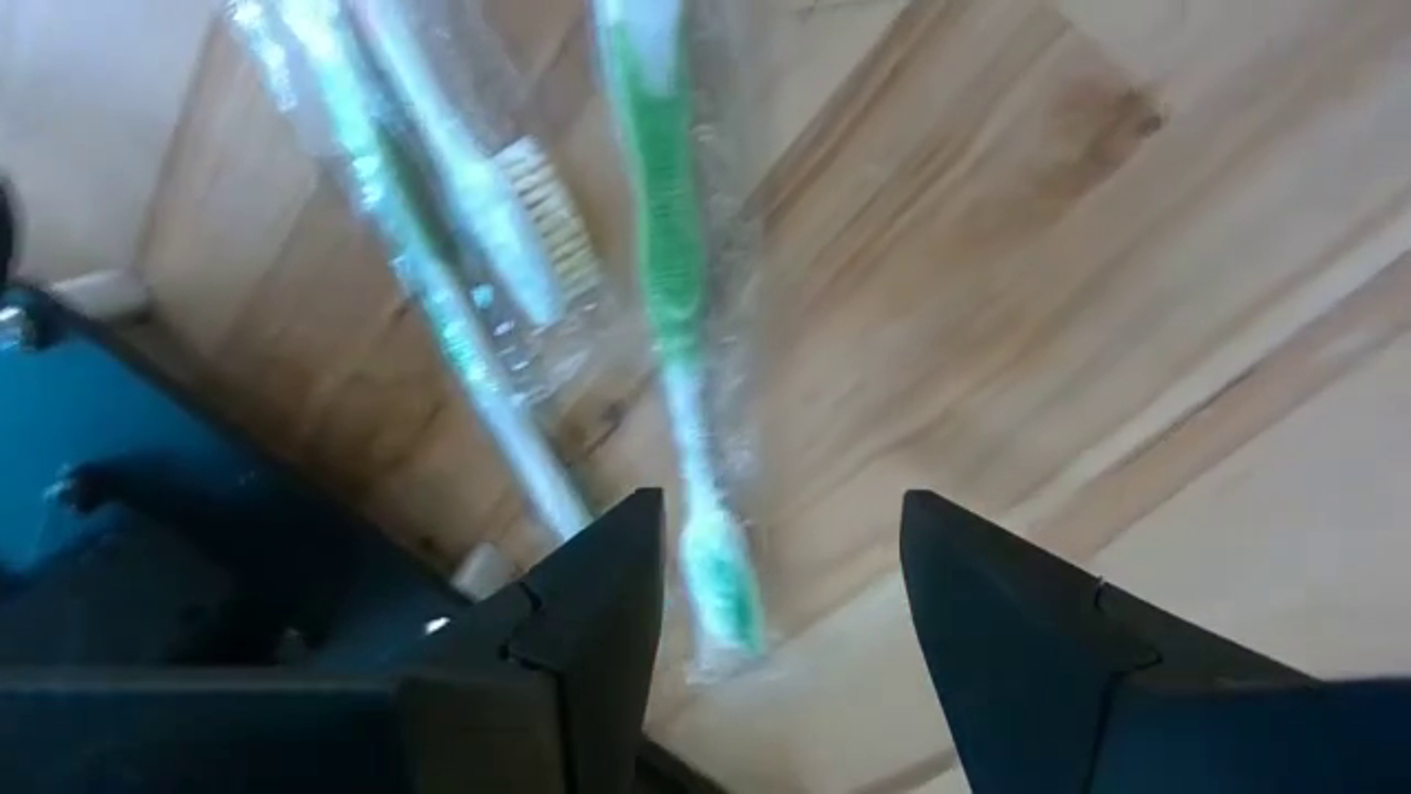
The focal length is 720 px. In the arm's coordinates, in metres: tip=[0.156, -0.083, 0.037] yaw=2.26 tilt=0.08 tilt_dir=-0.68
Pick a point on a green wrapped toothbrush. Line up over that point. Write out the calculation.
Green wrapped toothbrush: at (688, 420)
Where the gripper would land: (776, 412)
Error right in the picture ≈ -0.020 m
Error up in the picture ≈ -0.002 m
Picture right, in the arm's axes = (cos(yaw), sin(yaw)) = (cos(2.26), sin(2.26)) = (-0.636, 0.772)
Picture up, in the arm's axes = (-sin(yaw), cos(yaw)) = (-0.772, -0.636)
Move = error right * picture right + error up * picture up = -0.020 * (-0.636, 0.772) + (-0.002) * (-0.772, -0.636) = (0.014, -0.014) m
Target = tip + move = (0.156, -0.083) + (0.014, -0.014) = (0.170, -0.097) m
Distance to move = sqrt(0.014^2 + (-0.014)^2) = 0.01980 m
Lined up already (within 0.02 m)? 0.01980 < 0.02, so yes
